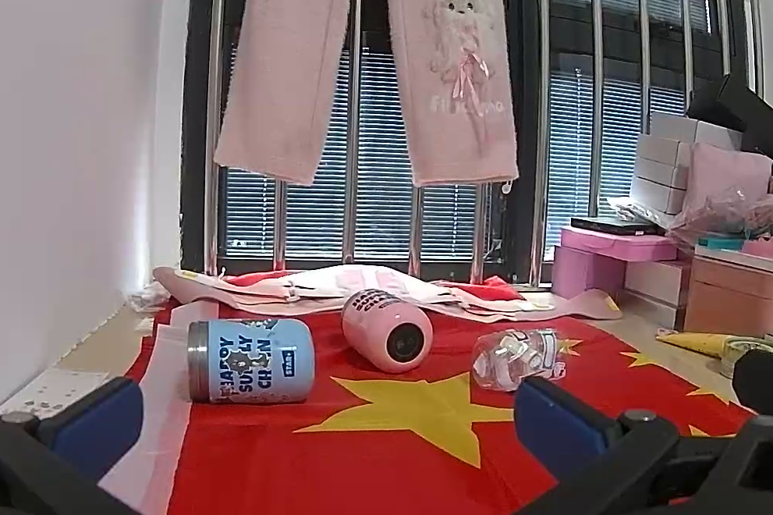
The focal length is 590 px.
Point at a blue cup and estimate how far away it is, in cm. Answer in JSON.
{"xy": [251, 363], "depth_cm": 49.8}
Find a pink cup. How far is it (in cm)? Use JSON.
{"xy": [386, 339], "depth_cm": 60.7}
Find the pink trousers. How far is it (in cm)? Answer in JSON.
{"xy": [412, 29], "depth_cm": 97.7}
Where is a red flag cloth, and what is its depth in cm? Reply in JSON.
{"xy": [374, 467], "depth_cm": 40.9}
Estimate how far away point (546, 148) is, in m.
1.100
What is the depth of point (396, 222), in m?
1.116
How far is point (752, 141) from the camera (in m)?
0.928
